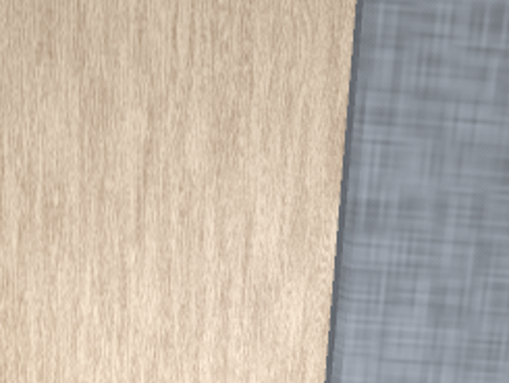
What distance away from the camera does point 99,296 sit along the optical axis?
1.015 meters

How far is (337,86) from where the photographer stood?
0.914m

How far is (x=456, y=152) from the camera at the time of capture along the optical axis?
0.402 feet

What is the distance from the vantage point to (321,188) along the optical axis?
3.109 feet

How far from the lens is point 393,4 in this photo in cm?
11.8

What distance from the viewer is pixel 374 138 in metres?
0.123

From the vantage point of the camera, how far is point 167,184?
3.176ft

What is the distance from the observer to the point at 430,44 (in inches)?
4.67

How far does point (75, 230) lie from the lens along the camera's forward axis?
3.268 feet
